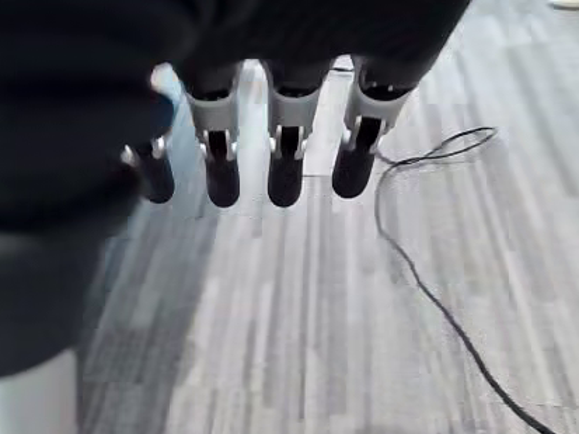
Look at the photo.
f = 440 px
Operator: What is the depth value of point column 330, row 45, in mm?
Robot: 88
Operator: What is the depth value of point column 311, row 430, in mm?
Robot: 572
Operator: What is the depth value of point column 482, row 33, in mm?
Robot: 1290
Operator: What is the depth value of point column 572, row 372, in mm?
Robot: 597
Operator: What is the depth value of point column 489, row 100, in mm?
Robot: 1072
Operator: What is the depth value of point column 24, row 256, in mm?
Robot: 64
